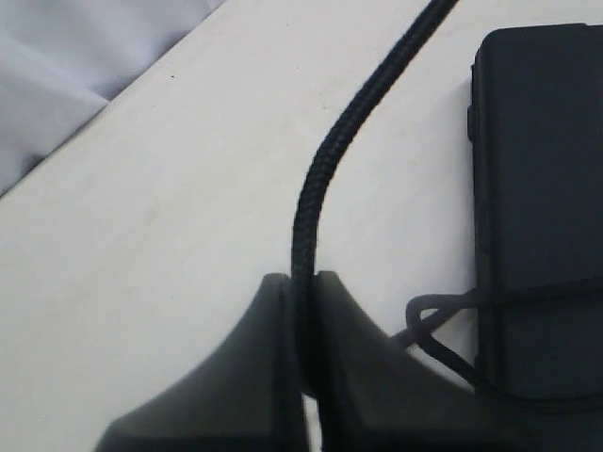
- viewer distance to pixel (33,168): 437mm
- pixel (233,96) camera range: 405mm
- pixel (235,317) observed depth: 356mm
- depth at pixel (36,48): 346mm
